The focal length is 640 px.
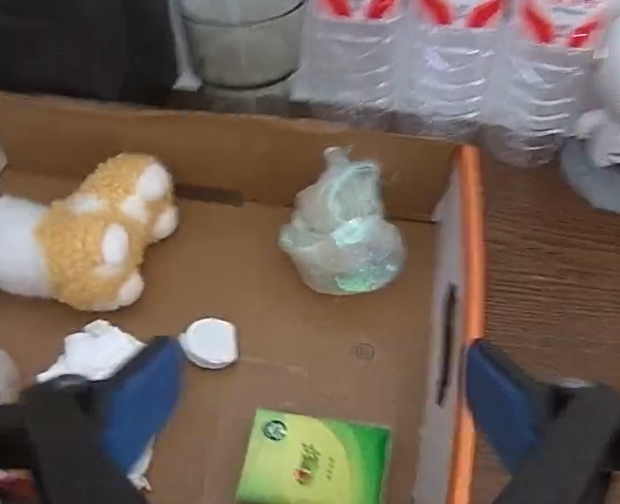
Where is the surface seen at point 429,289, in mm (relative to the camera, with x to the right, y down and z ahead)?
(68, 22, 367)

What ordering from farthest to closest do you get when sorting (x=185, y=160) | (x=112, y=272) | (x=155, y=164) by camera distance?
(x=185, y=160), (x=155, y=164), (x=112, y=272)

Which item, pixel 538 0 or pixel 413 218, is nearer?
pixel 538 0

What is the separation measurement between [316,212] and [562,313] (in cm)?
15.8

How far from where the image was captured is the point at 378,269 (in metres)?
0.34

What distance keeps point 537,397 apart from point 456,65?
0.32 metres

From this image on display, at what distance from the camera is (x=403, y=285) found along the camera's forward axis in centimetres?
37.0

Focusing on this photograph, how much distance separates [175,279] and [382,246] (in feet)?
0.40

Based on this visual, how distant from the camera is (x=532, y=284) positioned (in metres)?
0.37

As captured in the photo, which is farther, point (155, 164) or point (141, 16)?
point (141, 16)

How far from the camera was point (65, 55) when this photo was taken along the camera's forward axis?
354mm

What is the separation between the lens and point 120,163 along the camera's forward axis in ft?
1.17

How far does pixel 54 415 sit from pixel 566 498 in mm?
67

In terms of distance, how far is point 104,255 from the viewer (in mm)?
321

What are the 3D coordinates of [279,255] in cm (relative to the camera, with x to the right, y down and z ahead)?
(-1.8, 0.2, 38.3)

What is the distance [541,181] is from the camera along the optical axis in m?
0.43

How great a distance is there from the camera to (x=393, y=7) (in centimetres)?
36.2

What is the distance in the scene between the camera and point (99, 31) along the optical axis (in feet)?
1.14

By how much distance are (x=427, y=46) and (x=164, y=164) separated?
179mm

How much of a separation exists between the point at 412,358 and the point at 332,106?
182 millimetres

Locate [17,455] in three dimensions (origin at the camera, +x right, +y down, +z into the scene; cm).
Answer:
(-4.2, 3.0, 8.3)

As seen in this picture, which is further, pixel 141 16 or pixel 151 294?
pixel 141 16

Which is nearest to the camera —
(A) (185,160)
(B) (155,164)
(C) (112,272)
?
(C) (112,272)
